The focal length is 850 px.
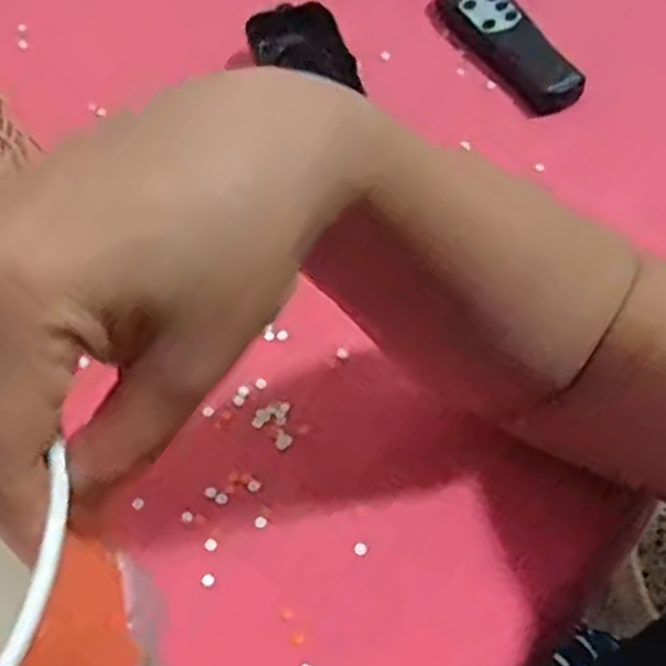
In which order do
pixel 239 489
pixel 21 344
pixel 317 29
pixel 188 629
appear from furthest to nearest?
1. pixel 317 29
2. pixel 239 489
3. pixel 188 629
4. pixel 21 344

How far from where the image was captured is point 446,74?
54.0cm

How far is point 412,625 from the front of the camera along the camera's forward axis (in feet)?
1.118

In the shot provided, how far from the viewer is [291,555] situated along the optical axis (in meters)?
0.356

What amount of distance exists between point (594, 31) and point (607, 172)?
9.6 cm

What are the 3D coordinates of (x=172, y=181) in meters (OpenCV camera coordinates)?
(-0.034, -0.032, 0.181)

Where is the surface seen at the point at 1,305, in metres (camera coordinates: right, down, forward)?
(-0.063, -0.005, 0.160)

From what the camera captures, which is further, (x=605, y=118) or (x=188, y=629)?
(x=605, y=118)

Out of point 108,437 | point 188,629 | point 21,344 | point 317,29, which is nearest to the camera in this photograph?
point 21,344

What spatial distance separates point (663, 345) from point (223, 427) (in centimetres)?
18.9

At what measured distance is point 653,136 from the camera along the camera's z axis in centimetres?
53.0

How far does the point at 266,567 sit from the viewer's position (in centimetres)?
35.3

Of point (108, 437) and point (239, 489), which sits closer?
point (108, 437)

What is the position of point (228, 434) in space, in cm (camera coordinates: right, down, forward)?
(-4.8, 4.7, 38.5)

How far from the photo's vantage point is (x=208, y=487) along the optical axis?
37.0 cm

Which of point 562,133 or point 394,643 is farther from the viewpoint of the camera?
point 562,133

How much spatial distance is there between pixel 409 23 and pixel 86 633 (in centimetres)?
44.4

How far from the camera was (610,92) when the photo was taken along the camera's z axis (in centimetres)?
52.4

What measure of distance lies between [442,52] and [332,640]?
0.366 m

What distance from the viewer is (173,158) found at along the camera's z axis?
18.4cm

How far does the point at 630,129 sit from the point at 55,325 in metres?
0.454

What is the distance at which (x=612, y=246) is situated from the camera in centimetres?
33.6

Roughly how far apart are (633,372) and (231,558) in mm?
181
